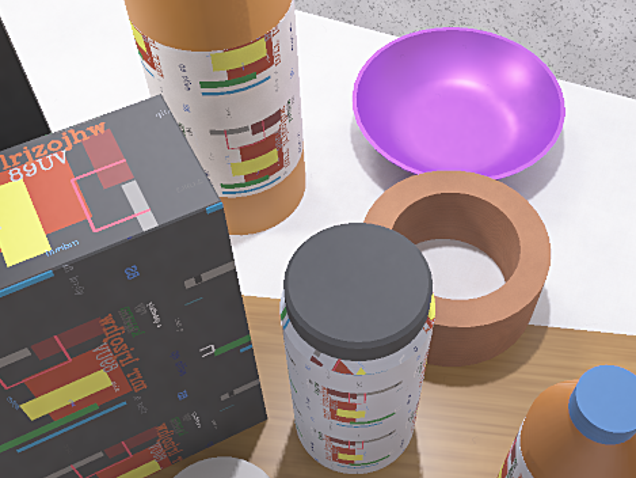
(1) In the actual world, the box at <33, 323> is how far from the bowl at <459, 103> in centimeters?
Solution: roughly 39 cm
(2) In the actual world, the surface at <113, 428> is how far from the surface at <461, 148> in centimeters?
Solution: roughly 31 cm
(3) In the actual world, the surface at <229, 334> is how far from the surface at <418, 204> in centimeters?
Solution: roughly 17 cm
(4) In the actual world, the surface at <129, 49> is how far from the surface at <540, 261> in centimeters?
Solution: roughly 37 cm
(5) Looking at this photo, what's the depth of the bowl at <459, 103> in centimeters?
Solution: Around 60 cm.
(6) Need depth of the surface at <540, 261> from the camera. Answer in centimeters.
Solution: It's roughly 46 cm from the lens.
